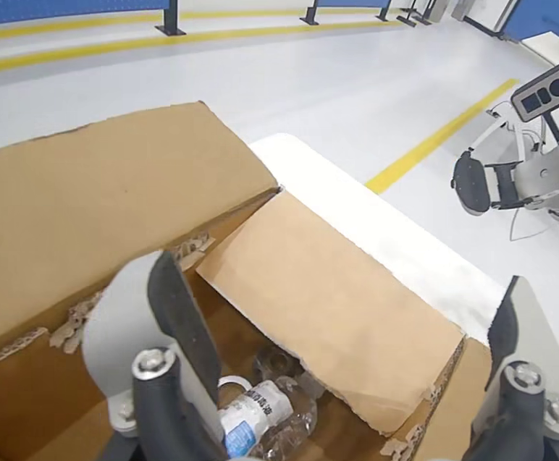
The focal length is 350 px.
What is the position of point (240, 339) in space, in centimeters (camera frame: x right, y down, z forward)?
(-4.6, 12.9, 41.1)

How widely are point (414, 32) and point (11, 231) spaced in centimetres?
500.2

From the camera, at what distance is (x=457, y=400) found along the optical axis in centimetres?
23.4

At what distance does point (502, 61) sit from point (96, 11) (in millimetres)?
4937

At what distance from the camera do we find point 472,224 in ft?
5.86

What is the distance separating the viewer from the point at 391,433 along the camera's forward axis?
25.1 centimetres

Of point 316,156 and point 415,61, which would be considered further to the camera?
point 415,61

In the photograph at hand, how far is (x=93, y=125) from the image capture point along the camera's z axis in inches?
12.62

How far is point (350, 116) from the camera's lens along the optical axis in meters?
2.30

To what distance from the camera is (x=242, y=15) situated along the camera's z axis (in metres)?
2.78

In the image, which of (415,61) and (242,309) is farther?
(415,61)

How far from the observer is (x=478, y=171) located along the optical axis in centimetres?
32.6

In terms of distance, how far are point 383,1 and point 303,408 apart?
15.466 feet

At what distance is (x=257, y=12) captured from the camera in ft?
9.38

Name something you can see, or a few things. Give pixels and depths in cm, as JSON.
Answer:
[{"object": "plastic bottle", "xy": [259, 413], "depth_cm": 30.3}]

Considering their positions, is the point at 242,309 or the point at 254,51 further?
the point at 254,51

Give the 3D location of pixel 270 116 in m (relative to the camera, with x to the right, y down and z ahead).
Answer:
(-0.045, -0.648, 2.058)

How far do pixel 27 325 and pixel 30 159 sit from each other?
0.409ft
